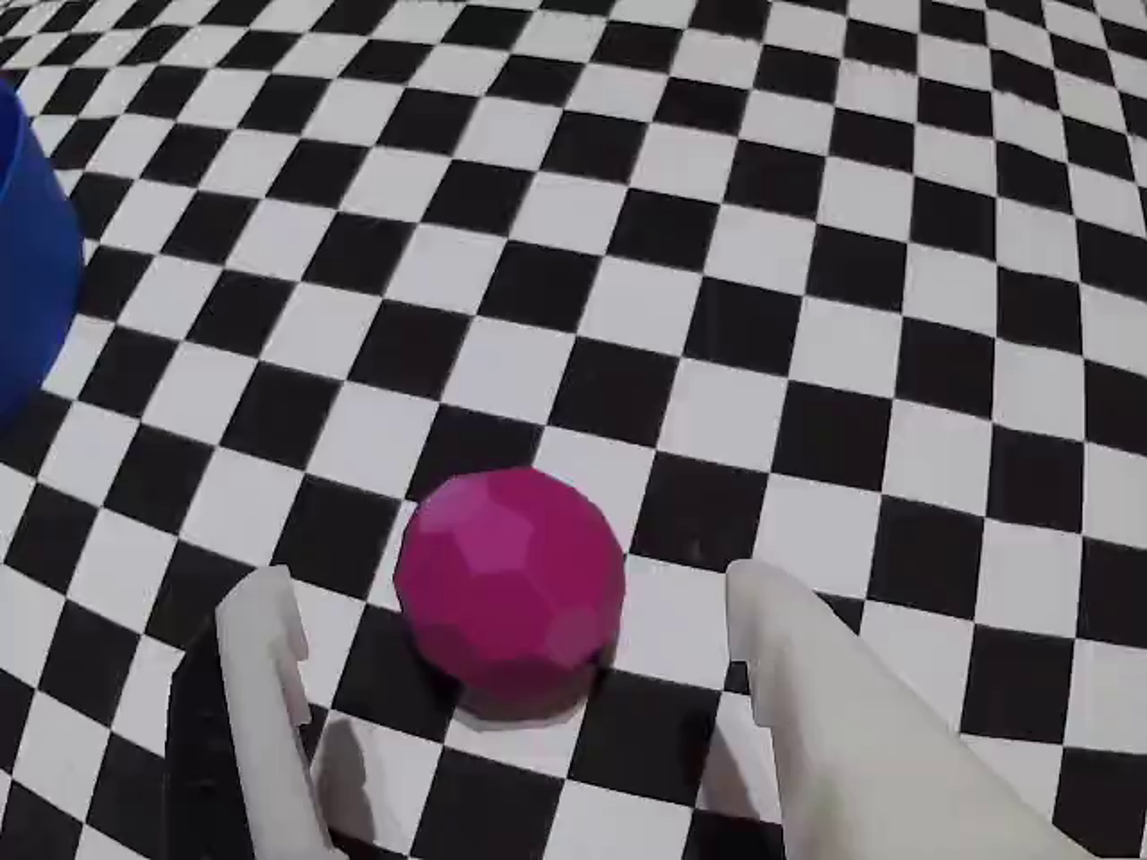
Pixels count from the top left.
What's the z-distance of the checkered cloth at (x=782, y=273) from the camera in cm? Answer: 19.4 cm
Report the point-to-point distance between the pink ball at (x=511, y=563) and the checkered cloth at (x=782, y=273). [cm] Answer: 9.3 cm
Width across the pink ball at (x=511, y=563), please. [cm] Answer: 3.2 cm
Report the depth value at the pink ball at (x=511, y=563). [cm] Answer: 12.8 cm
